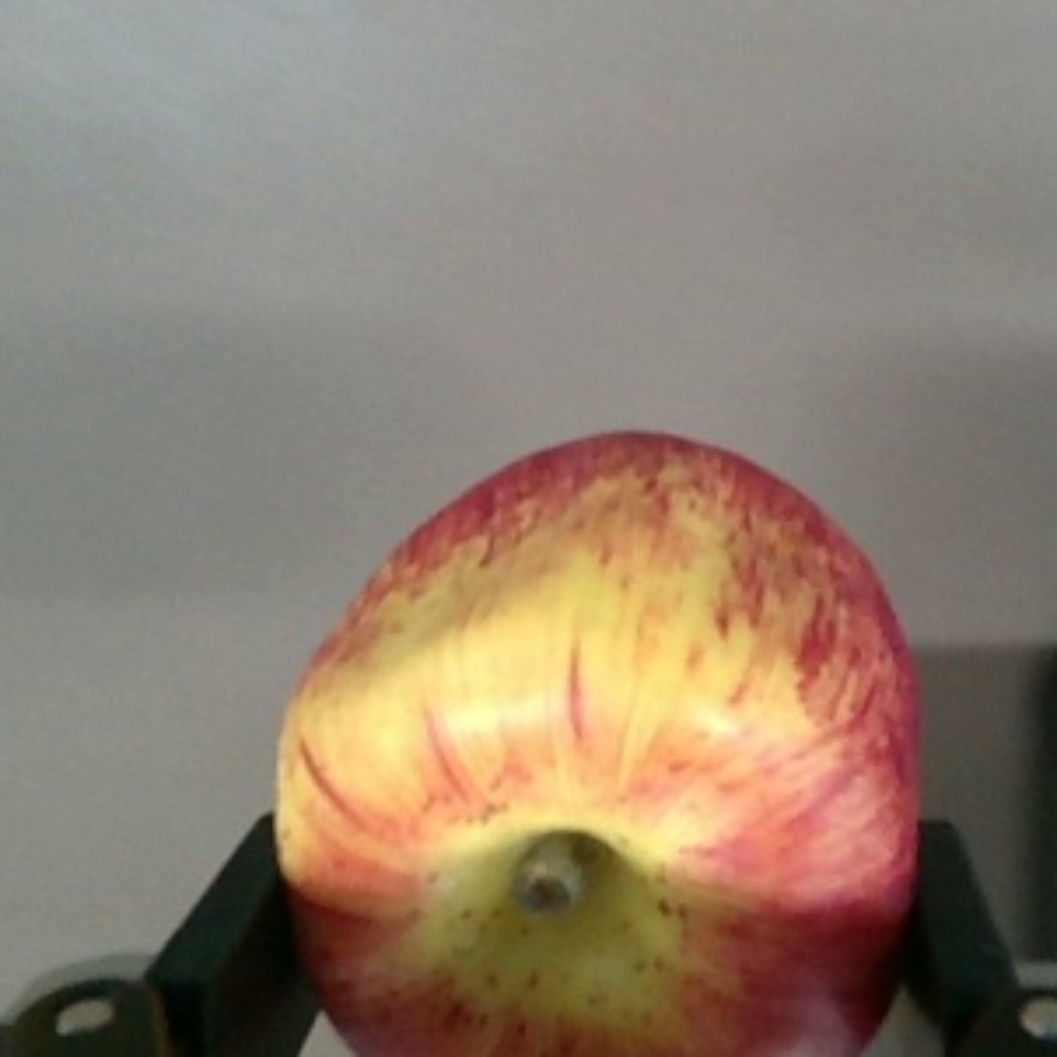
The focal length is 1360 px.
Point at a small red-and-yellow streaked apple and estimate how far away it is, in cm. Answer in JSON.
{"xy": [596, 782], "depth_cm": 12.3}
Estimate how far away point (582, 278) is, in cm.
33.7
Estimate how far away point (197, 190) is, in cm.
33.7
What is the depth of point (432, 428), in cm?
34.8
